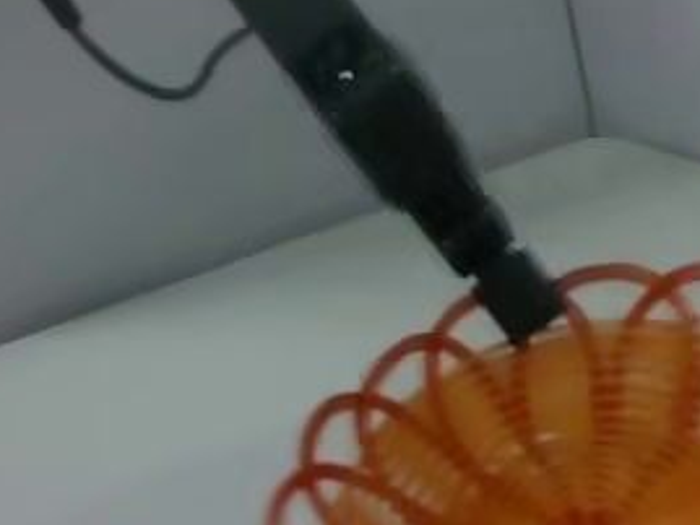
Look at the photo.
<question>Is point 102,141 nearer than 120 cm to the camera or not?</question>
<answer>Yes</answer>
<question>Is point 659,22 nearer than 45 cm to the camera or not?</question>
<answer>No</answer>
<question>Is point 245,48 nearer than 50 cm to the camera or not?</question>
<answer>No</answer>
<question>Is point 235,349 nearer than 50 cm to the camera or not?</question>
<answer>No</answer>
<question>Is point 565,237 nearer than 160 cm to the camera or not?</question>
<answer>Yes</answer>
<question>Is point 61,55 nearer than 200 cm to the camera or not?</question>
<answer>Yes</answer>
